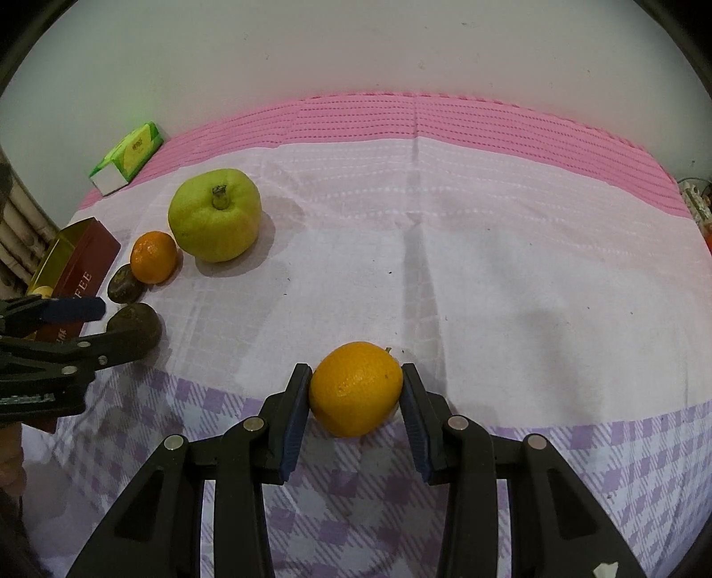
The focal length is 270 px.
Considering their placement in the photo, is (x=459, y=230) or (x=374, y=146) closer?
(x=459, y=230)

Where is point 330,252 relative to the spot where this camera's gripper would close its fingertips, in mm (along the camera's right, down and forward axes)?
(-15, -66, 37)

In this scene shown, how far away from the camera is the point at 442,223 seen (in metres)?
0.160

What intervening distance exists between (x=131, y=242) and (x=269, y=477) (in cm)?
28.2

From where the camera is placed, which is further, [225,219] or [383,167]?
[383,167]

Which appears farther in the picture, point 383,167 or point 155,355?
point 383,167

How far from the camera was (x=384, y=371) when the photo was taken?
3.90 inches

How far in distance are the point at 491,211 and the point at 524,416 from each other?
13.0 centimetres

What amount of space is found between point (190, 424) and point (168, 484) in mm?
89

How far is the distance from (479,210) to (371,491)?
17.3cm

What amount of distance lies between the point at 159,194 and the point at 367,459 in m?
0.341

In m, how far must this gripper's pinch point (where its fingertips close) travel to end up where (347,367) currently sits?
0.033

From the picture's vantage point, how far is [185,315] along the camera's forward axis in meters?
0.157

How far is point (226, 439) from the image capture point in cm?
6.7

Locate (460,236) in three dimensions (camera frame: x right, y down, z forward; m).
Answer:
(0.064, -0.039, 0.153)

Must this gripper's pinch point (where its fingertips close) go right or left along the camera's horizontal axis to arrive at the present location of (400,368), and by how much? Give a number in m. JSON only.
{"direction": "right", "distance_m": 0.018}

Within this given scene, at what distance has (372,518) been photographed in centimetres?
9.2

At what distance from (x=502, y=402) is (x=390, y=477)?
6.2 centimetres

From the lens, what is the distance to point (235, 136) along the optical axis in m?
0.291

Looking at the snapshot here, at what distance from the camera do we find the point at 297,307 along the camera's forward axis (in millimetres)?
150

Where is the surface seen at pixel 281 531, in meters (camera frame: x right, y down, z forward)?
(-0.033, 0.108, 0.091)

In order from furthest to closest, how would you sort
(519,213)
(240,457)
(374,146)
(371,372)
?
(374,146) > (519,213) > (371,372) > (240,457)

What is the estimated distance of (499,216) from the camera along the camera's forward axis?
159mm

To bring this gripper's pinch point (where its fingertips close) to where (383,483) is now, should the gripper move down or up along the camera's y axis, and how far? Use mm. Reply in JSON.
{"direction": "down", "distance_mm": 43}

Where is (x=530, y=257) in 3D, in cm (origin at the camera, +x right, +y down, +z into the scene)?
(10.8, -2.7, 14.2)

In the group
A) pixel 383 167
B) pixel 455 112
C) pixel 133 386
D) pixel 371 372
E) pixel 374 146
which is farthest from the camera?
pixel 455 112

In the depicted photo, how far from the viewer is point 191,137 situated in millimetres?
335
